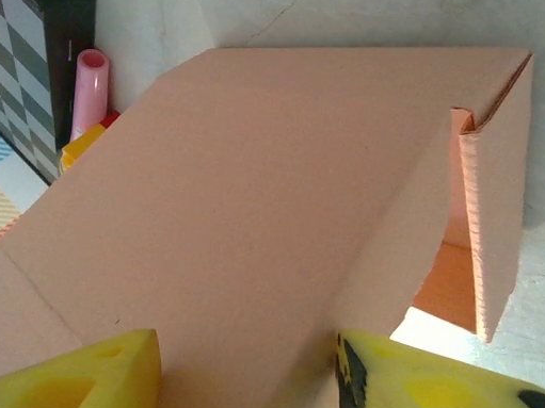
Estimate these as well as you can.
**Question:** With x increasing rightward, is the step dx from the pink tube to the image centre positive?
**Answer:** yes

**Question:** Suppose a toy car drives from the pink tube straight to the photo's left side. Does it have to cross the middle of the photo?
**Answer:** no

